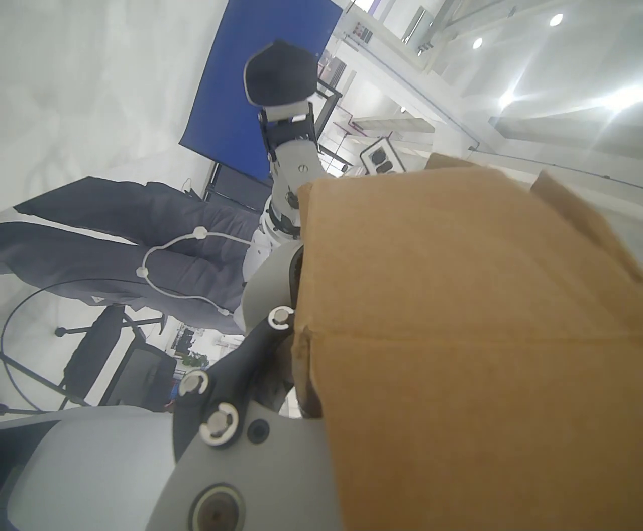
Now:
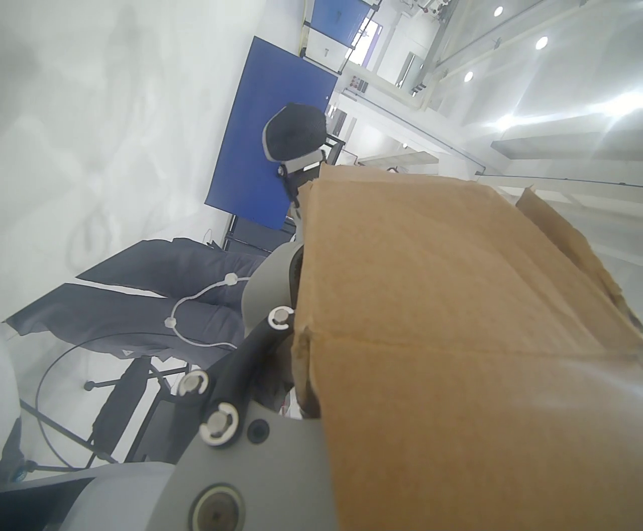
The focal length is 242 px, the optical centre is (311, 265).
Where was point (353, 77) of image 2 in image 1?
[358, 24]
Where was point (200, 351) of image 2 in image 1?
[175, 302]
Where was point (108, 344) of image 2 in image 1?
[77, 290]
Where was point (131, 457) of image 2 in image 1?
[105, 401]
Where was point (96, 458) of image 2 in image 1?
[69, 402]
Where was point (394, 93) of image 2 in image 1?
[399, 49]
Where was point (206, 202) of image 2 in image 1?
[181, 142]
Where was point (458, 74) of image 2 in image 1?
[467, 39]
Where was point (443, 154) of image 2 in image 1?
[440, 124]
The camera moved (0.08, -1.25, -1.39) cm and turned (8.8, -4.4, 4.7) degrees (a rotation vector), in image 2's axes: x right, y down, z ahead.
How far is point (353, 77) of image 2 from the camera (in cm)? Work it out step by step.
Same point in image 1: (358, 24)
Lens distortion: too large to triangulate
Depth by eye ~ 473.4 cm
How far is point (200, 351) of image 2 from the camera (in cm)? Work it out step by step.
Same point in image 1: (175, 302)
Lens distortion: small
Without the rotation = (175, 302) rotated by (-8.8, 4.4, -4.7) degrees = (199, 349)
Disparity in y = 349 - 351 = -2 px, too small to triangulate
Depth by eye ~ 70.9 cm
